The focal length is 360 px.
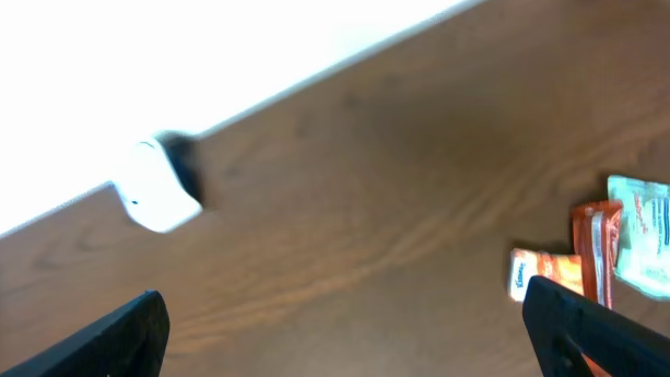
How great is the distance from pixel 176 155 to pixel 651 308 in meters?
0.703

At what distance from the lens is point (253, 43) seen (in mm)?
517

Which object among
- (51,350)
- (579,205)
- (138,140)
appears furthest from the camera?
(138,140)

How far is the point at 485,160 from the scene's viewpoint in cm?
48.6

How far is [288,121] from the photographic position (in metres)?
0.610

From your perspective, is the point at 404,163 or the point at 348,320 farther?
the point at 404,163

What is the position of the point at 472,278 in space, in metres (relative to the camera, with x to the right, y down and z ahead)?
(0.168, 0.109, 0.432)

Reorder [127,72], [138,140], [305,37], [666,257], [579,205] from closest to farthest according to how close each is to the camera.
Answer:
[666,257]
[579,205]
[127,72]
[305,37]
[138,140]

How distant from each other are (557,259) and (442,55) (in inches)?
14.15

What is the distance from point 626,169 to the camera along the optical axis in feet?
1.405

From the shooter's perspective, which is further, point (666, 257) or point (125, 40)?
point (125, 40)

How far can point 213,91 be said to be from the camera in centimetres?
56.7

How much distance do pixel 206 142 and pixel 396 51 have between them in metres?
0.374

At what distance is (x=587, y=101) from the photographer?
0.476m

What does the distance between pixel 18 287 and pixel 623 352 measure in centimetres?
86.1

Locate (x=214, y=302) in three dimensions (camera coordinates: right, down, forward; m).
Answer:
(-0.175, 0.166, 0.518)

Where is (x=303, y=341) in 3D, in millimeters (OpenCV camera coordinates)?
(-41, 198, 461)

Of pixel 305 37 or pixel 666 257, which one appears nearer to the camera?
pixel 666 257

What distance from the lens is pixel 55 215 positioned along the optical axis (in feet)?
2.242

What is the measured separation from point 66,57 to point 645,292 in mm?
715

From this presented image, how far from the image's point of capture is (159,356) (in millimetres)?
92

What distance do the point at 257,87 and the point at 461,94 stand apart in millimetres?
330

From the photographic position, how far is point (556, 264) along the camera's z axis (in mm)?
380
